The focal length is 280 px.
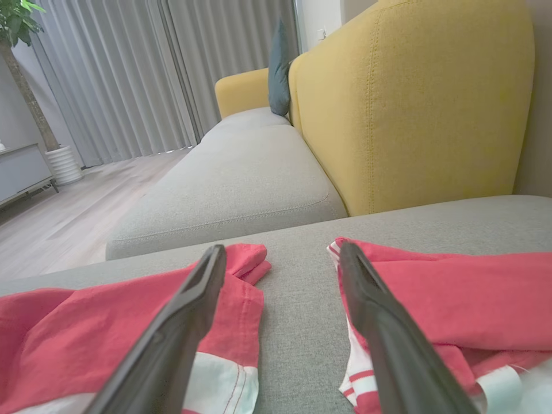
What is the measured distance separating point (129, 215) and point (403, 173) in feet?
2.044

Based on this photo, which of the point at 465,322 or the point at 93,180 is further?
the point at 93,180

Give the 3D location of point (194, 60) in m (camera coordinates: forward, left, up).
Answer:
(3.384, 0.935, 1.685)

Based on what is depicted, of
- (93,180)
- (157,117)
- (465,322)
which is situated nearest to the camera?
(465,322)

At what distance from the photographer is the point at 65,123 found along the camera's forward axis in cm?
353.8

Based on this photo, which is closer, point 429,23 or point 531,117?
point 429,23

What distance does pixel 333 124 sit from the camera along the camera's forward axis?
2.176ft

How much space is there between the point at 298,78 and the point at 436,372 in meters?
1.430

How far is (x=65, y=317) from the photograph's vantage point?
8.89 inches

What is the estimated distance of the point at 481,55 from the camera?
1.430ft

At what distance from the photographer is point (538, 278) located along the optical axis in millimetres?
202

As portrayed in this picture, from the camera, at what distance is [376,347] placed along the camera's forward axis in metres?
0.072

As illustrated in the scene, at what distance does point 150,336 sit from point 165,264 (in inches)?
13.86

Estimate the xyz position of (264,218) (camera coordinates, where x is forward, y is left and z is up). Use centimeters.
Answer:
(59.6, 2.5, -2.4)

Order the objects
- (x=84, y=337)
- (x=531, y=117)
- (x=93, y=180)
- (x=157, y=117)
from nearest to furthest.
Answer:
(x=84, y=337) → (x=531, y=117) → (x=93, y=180) → (x=157, y=117)

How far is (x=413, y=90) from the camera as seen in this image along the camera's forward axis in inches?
17.93

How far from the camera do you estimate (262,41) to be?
3.346 m

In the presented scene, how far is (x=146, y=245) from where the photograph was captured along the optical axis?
604 millimetres

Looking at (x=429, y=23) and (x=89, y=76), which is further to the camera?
(x=89, y=76)

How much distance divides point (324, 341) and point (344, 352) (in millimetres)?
18

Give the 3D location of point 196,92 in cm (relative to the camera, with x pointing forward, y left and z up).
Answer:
(351.4, 95.4, 136.5)

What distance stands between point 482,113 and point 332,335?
462mm

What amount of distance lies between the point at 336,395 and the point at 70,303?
226 mm
